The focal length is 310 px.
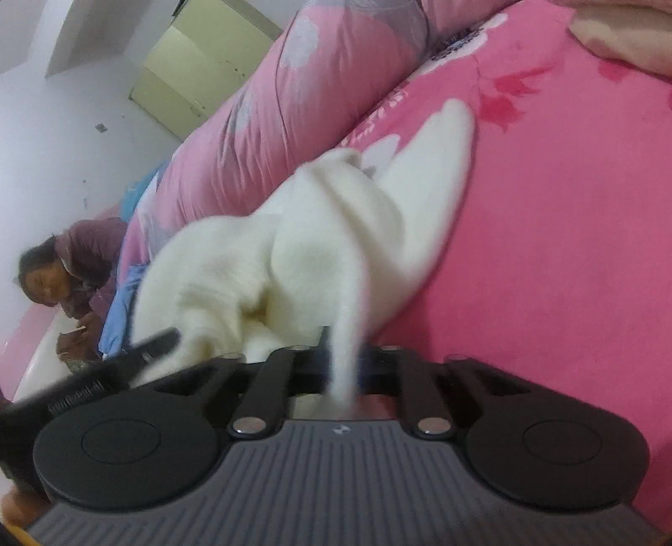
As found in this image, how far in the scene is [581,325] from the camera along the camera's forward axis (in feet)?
0.298

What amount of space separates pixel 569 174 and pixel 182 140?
8.195 feet

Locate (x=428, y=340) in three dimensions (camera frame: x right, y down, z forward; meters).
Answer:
(0.041, 0.037, 0.144)

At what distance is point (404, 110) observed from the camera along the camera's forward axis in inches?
15.06

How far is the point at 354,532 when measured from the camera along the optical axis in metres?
0.032

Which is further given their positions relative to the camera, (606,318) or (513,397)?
(606,318)

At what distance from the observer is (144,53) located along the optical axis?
72.52 inches

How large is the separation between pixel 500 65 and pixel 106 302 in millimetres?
1002

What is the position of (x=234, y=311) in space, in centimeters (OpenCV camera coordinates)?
(-5.7, 2.5, 15.8)

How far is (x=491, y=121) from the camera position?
225mm

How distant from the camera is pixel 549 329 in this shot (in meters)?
0.101

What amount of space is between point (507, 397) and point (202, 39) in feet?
7.518

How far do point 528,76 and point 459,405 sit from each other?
0.973 ft

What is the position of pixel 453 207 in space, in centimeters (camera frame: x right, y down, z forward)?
(6.6, -3.3, 17.8)

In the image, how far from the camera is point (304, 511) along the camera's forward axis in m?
0.036

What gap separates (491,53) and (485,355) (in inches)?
15.01

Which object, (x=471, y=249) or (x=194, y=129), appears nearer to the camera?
(x=471, y=249)

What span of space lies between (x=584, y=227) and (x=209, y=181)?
0.518m

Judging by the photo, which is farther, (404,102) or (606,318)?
(404,102)

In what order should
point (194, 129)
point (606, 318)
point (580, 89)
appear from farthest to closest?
1. point (194, 129)
2. point (580, 89)
3. point (606, 318)

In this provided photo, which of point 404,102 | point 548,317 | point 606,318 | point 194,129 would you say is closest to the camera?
point 606,318

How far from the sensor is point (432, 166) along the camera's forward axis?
0.646 feet

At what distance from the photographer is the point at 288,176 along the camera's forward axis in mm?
498
